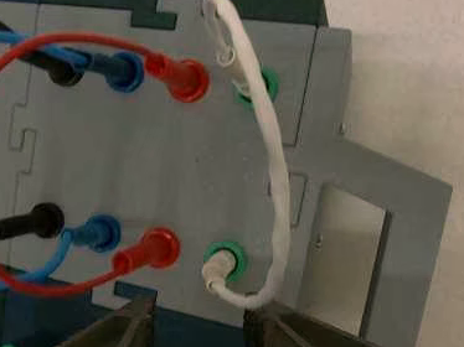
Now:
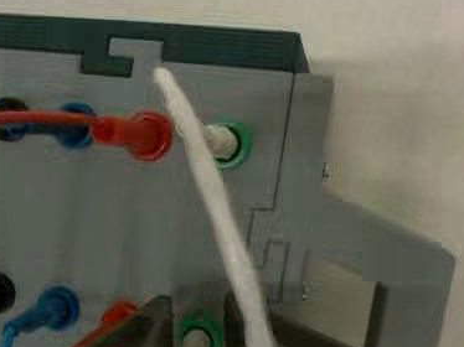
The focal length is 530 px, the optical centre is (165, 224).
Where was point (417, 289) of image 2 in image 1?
[418, 215]
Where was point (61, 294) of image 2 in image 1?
[105, 220]
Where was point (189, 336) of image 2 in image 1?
[214, 257]
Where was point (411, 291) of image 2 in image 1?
[412, 217]
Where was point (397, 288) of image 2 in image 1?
[400, 211]
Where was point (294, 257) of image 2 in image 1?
[312, 187]
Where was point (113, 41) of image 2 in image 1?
out of view
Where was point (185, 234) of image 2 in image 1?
[217, 168]
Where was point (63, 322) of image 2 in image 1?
[107, 244]
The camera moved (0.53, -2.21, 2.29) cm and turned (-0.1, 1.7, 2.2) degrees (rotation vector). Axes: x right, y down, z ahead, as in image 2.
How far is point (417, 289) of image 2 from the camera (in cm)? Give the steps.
Match in image 1: (418, 215)
Lens distortion: small
With the camera's turn undone = (418, 215) rotated by (0.1, -1.7, -2.2) degrees = (398, 205)
Parallax in y = 205 - 289 = -84 px
Pixels from centre = 205 - 224 = -19 px
Depth = (focal length * move down - pixels from centre * move ahead) / parallax = (530 * (-2.21) - (-19) * 2.29) / (-84) = (-1171.3 - (-43.51)) / (-84) = -1127.79 / (-84) = 13.4 cm
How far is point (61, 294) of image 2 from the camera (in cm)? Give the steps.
Match in image 1: (105, 220)
Lens distortion: small
With the camera's turn undone = (105, 220) rotated by (0.1, -1.7, -2.2) degrees = (89, 222)
Parallax in y = 222 - 294 = -72 px
Pixels from centre = 222 - 224 = -2 px
Depth = (focal length * move down - pixels from centre * move ahead) / parallax = (530 * (-2.21) - (-2) * 2.29) / (-72) = (-1171.3 - (-4.58)) / (-72) = -1166.72 / (-72) = 16.2 cm
